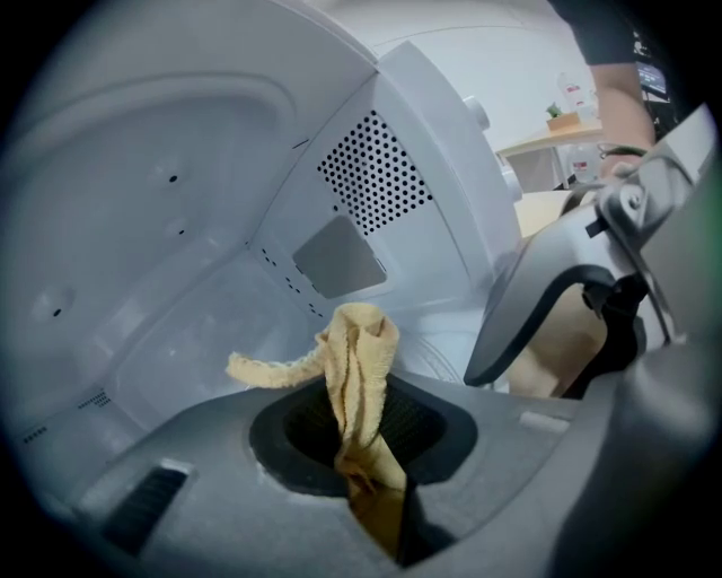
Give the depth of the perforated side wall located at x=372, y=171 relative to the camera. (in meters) 0.095 m
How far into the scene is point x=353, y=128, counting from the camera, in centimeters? 8.0 cm
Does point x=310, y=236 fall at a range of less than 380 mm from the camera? yes
